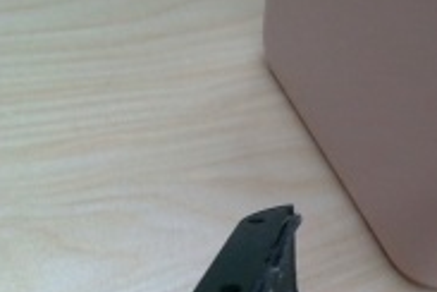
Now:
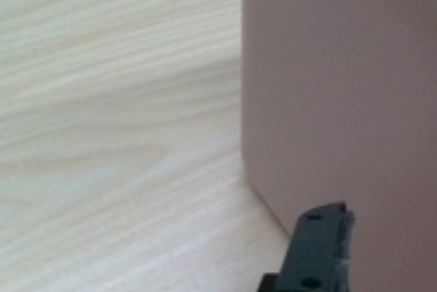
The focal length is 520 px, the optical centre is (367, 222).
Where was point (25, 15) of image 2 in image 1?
[240, 25]
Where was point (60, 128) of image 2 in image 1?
[279, 148]
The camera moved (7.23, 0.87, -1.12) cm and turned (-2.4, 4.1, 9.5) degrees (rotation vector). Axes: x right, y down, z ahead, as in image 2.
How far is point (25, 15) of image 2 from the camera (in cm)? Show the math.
In image 1: (240, 25)
Lens distortion: too large to triangulate
Depth: about 24.9 cm
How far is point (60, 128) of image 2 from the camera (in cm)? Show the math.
In image 1: (279, 148)
Lens distortion: small
With the camera's turn undone = (279, 148) rotated by (2.4, -4.1, -9.5) degrees = (227, 143)
Disparity in x = 227 - 60 = 167 px
Pixels from centre = 227 - 367 = -140 px
Depth = (focal length * move right - pixels from centre * move ahead) / disparity = (520 * 7.23 - (-140) * (-1.12)) / 167 = (3759.6 - 156.8) / 167 = 3602.8 / 167 = 21.6 cm
